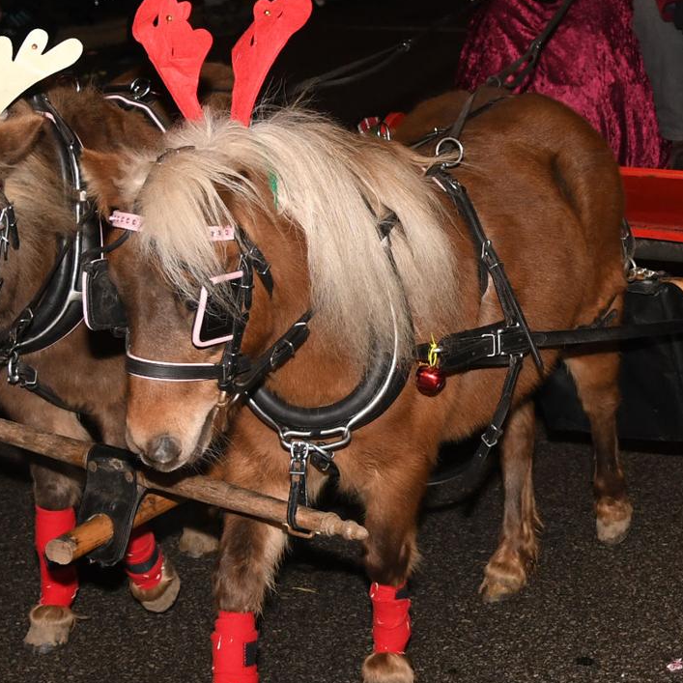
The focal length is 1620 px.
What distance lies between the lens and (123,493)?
385 centimetres

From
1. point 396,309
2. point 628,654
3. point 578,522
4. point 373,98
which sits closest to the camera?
point 396,309

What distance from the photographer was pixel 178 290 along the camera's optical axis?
3.34 metres

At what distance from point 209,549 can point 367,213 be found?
1.85 metres

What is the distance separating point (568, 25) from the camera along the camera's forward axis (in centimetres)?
574

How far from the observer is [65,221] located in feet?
13.3

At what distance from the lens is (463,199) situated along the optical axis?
4079 mm

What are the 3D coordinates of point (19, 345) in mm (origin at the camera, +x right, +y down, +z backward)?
(-809, 10, -4082)

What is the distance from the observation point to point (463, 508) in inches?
217

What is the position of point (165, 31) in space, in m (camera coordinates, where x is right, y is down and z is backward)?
(-0.42, -0.74, -3.86)

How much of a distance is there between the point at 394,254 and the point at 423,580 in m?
1.58

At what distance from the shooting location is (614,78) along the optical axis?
5801mm

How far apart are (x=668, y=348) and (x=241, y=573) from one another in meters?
1.78

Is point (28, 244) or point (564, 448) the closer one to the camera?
point (28, 244)

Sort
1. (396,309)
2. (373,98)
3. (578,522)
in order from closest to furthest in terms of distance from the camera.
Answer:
(396,309)
(578,522)
(373,98)

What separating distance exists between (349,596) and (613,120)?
82.1 inches

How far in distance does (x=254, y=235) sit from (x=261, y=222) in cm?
5

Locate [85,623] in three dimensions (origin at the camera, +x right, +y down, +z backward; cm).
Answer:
(-73, 81, -470)

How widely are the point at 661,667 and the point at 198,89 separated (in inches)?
88.0

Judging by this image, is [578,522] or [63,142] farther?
[578,522]

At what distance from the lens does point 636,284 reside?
5.20 m

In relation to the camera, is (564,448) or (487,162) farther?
(564,448)

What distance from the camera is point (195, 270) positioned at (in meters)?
3.30
